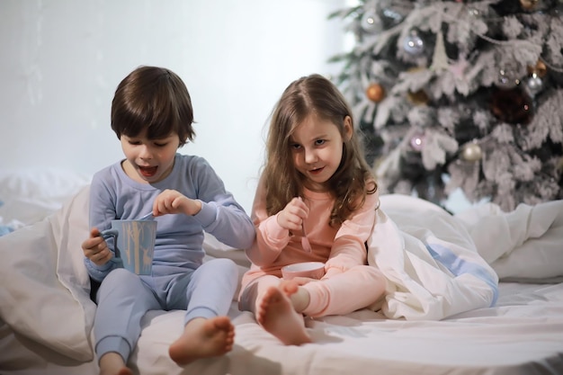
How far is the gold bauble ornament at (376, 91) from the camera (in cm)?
322.9
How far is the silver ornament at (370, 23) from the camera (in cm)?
327.7
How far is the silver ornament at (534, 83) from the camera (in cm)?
287.5
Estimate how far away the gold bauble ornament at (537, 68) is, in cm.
288.3
